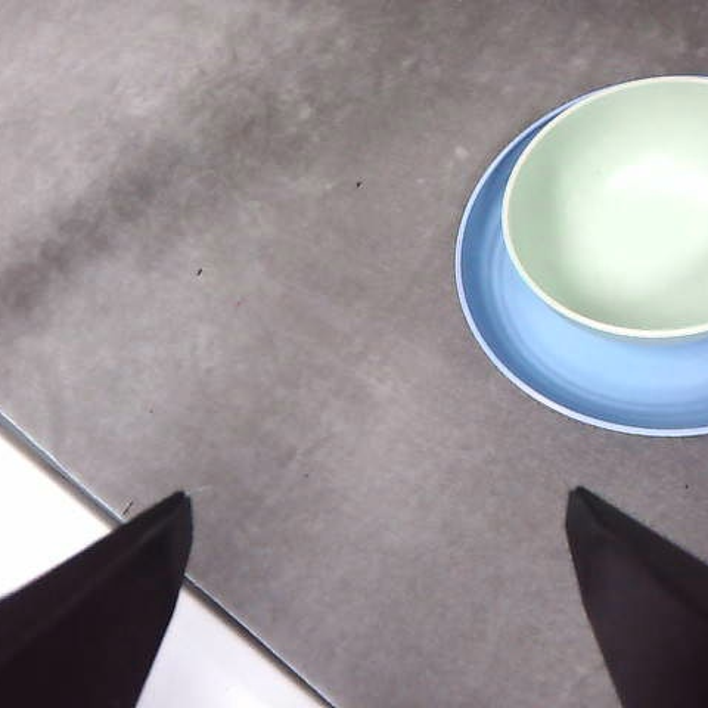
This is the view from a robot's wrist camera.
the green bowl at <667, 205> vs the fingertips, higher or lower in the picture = higher
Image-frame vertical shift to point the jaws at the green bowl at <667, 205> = up
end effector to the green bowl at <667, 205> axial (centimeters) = 25.7
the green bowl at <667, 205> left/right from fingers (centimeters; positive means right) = +15.4
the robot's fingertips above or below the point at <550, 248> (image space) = below
